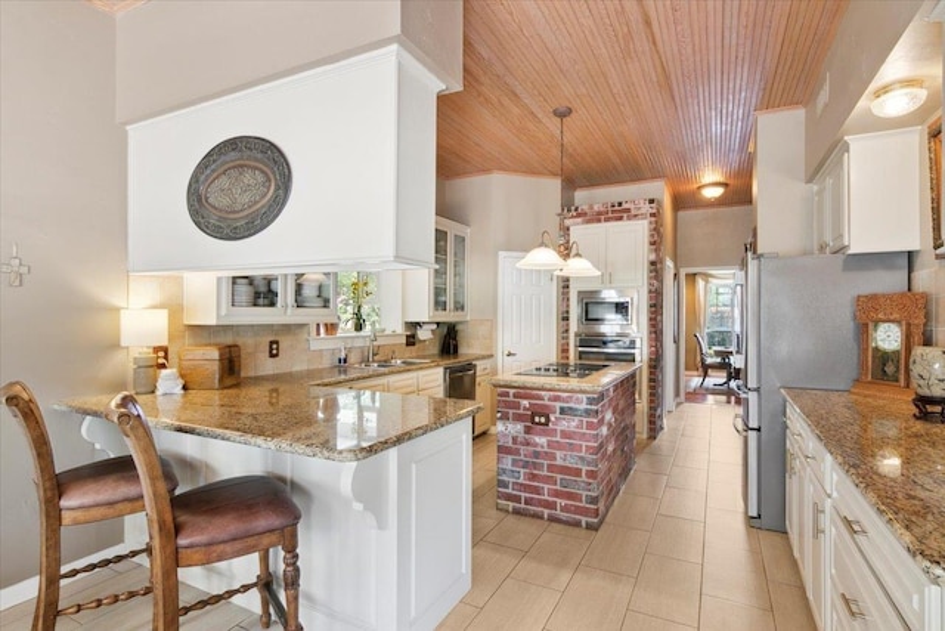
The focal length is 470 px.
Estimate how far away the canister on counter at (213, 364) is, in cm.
259.8
